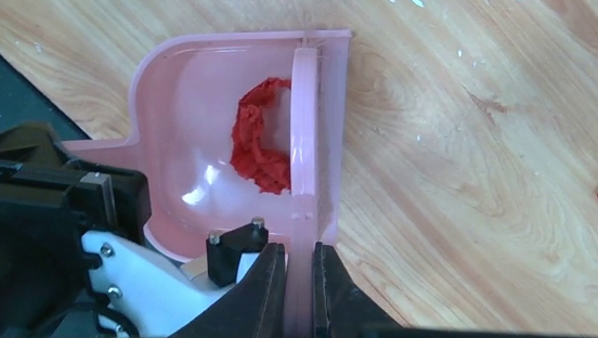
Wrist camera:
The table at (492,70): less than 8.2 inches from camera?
No.
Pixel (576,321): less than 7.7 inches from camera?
No.
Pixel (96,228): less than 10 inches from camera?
Yes.
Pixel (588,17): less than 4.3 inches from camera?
No.
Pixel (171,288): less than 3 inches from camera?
No.
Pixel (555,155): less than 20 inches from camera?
Yes.
